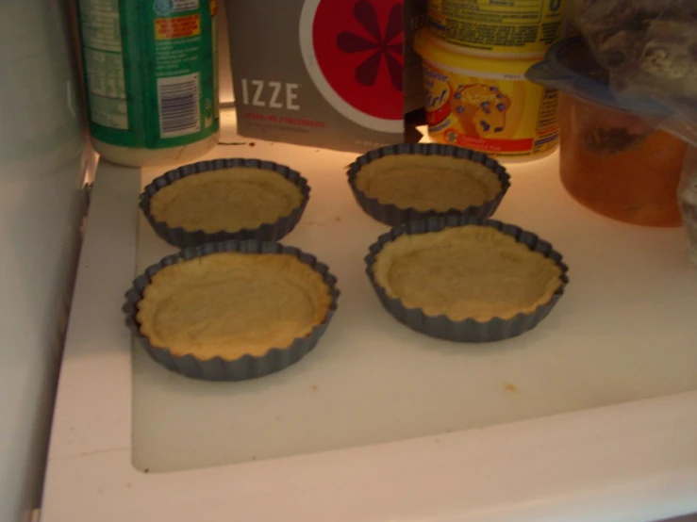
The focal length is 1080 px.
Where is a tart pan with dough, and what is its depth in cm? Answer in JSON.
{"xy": [231, 308], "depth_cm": 61.5}
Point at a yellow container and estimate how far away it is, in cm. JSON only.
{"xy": [486, 103], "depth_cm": 74.0}
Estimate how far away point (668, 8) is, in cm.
64.0
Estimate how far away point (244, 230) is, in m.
0.662
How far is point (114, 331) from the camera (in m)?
0.605
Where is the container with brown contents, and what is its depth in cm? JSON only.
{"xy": [611, 142], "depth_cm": 67.4}
